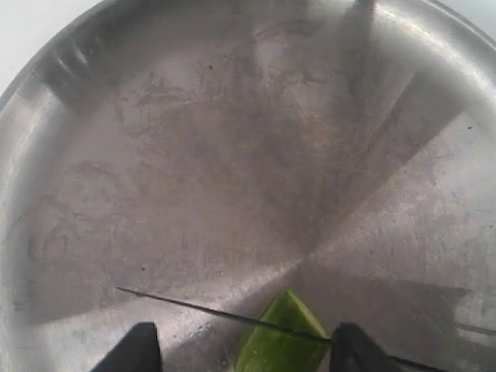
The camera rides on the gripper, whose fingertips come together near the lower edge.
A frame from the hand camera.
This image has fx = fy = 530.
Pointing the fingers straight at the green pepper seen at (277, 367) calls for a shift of 1 cm right and 3 cm down.
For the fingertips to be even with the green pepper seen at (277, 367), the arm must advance 4 cm.
